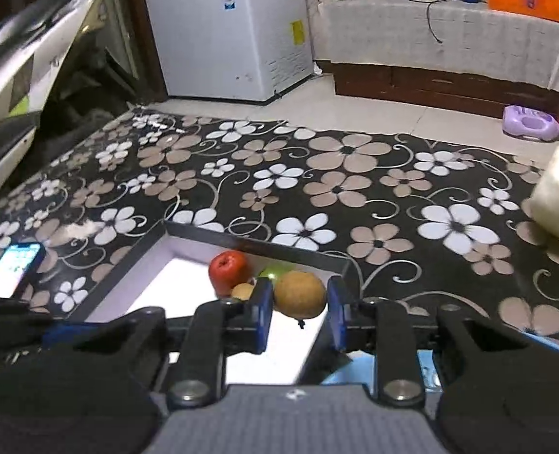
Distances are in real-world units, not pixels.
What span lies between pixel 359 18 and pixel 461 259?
158.2cm

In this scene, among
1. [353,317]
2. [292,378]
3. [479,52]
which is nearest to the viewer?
[353,317]

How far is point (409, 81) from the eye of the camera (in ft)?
5.107

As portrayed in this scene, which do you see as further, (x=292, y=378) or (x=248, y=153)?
(x=248, y=153)

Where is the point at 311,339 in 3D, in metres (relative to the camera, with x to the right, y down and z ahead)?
(0.022, 0.079, 0.247)

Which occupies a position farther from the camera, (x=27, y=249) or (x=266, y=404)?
(x=27, y=249)

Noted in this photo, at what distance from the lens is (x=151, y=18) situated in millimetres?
1884

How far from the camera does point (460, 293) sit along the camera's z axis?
0.826 ft

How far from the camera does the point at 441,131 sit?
54.95 inches

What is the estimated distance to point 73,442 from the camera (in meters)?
0.041

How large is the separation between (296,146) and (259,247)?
9.33 inches

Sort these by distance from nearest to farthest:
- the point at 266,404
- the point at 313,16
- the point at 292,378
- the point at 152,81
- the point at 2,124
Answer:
1. the point at 266,404
2. the point at 292,378
3. the point at 2,124
4. the point at 313,16
5. the point at 152,81

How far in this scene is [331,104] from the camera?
1767mm

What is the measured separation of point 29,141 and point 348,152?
1.014 meters

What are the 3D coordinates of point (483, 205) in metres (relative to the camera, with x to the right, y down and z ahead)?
(0.205, -0.019, 0.324)

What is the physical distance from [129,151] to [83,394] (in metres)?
0.568

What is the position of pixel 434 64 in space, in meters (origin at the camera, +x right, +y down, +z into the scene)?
(0.706, -0.737, 1.426)

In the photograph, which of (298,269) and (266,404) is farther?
(298,269)

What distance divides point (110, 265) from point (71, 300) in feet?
0.185

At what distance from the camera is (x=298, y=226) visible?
34.9 centimetres

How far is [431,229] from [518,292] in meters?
0.103

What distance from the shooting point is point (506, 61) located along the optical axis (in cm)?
121.3

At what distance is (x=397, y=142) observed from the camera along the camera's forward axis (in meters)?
0.442
